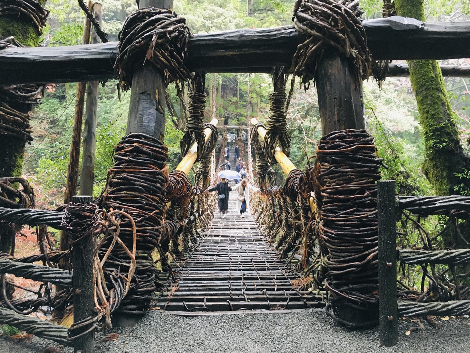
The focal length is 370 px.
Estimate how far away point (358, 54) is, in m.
3.54
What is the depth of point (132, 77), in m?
3.95
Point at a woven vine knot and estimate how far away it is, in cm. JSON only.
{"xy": [152, 45], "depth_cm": 360.5}
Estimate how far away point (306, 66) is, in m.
3.77
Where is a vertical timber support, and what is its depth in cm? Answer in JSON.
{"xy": [339, 117], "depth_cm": 352.5}
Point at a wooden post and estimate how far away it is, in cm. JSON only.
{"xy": [387, 263], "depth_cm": 291.6}
